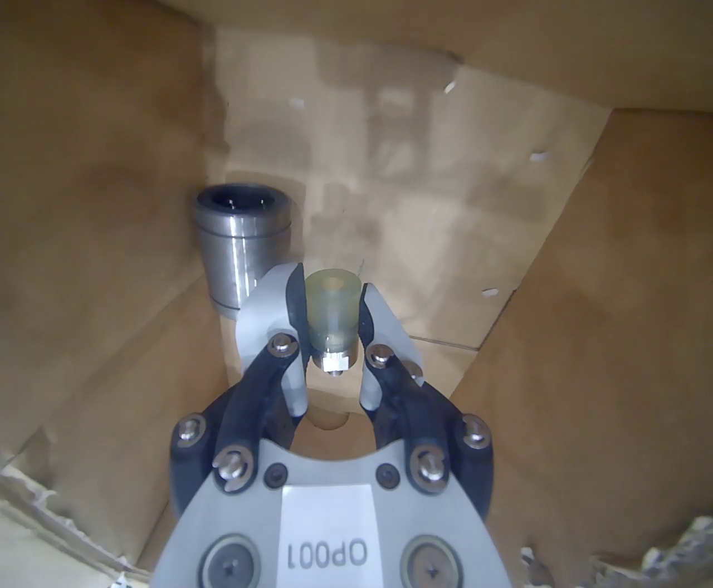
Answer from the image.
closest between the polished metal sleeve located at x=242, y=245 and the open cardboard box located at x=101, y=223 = open cardboard box
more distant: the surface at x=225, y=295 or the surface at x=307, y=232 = surface at x=307, y=232
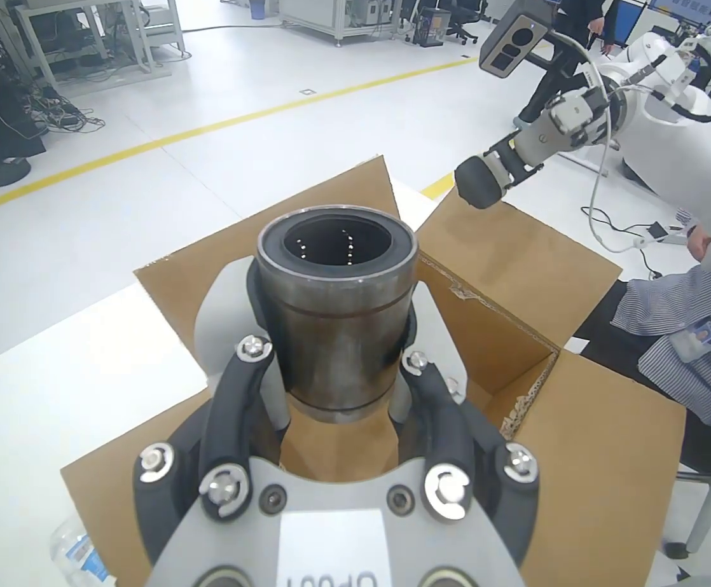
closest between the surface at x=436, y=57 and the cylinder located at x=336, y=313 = cylinder located at x=336, y=313
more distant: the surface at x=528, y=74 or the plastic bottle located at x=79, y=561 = surface at x=528, y=74
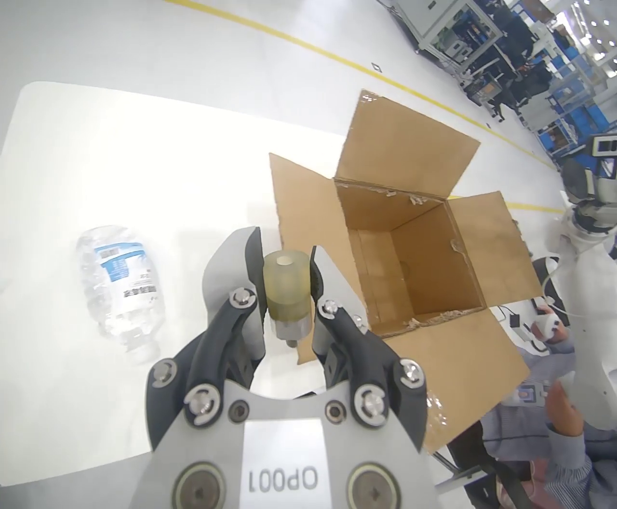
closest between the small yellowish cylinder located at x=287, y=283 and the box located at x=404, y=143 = small yellowish cylinder
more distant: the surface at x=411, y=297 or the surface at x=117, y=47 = surface at x=117, y=47
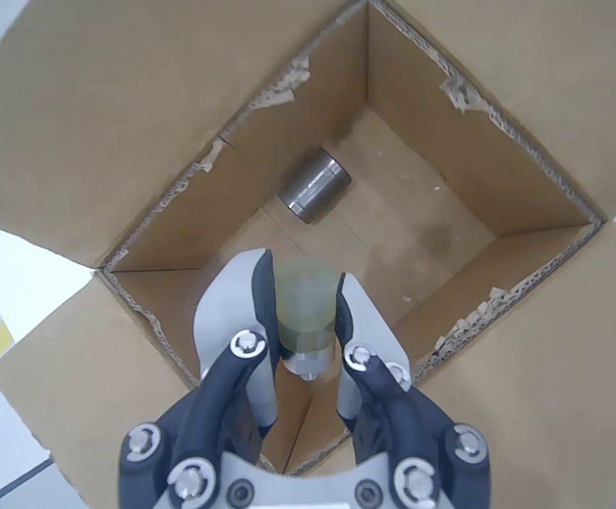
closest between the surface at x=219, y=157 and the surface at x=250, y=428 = surface at x=250, y=428
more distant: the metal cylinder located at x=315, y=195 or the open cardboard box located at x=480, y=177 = metal cylinder
